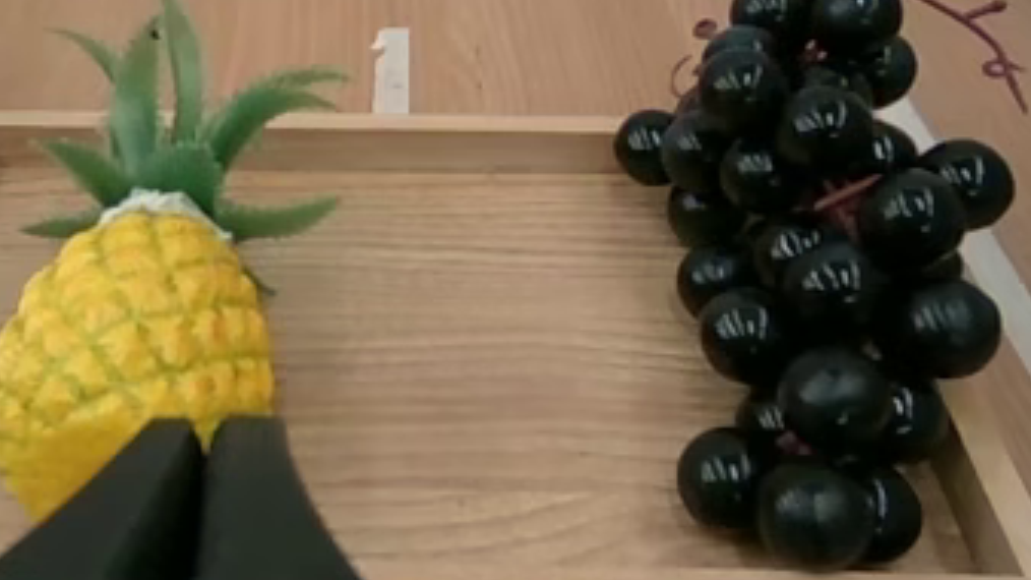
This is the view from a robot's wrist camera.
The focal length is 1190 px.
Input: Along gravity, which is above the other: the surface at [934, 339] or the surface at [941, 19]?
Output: surface at [934, 339]
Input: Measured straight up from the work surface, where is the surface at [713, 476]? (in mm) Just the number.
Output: 25
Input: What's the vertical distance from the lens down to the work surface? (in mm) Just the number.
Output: 217
